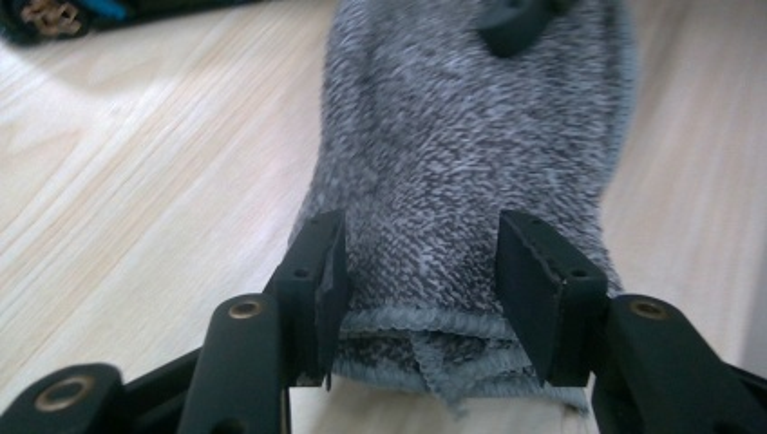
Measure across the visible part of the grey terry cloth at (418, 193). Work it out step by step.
Actual span ~ 7.6 cm
Endpoints: (312, 187), (597, 205)
Span in the image = sqrt((597 - 312)**2 + (205 - 187)**2) = 286 px
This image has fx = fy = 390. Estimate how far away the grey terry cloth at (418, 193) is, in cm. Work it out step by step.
Distance = focal length * actual span / span in the image = 390 * 7.6 / 286 = 10.4 cm
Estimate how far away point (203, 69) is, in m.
0.16
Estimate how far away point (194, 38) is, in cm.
16.4
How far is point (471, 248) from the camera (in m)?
0.09
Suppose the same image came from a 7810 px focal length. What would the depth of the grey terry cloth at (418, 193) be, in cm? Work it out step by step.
Distance = focal length * actual span / span in the image = 7810 * 7.6 / 286 = 207.5 cm
